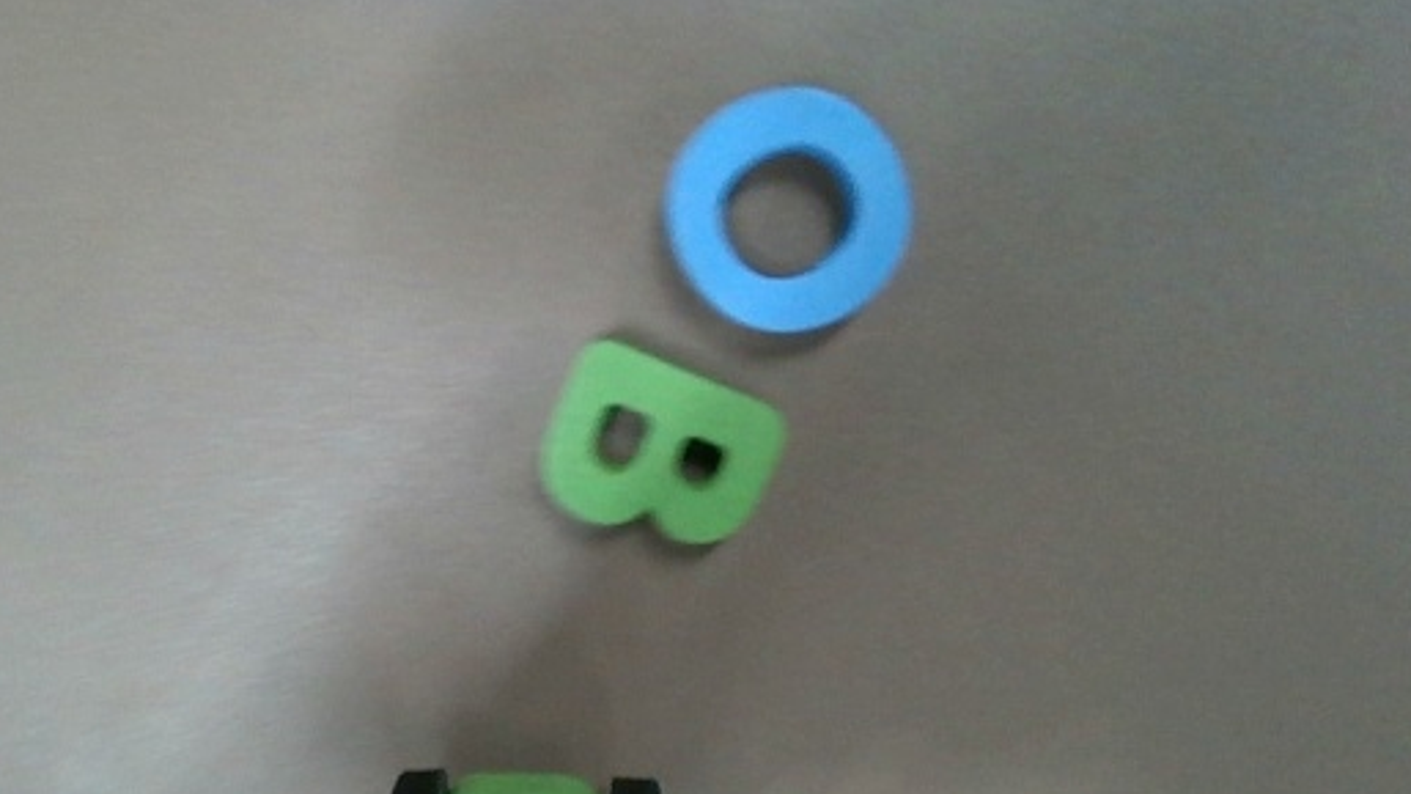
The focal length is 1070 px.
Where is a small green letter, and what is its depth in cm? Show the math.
Position in the image: (704, 462)
Edge pixels: (556, 413), (760, 495)
Apparent size = √((760 − 556)² + (495 − 413)²) = 220 px
Real size ≈ 3.1 cm
Distance from the camera = focal length × real size ÷ apparent size = 1070 × 3.1 ÷ 220 = 15.1 cm
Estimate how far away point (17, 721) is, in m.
0.165
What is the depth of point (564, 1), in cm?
14.9
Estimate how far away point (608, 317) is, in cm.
15.5
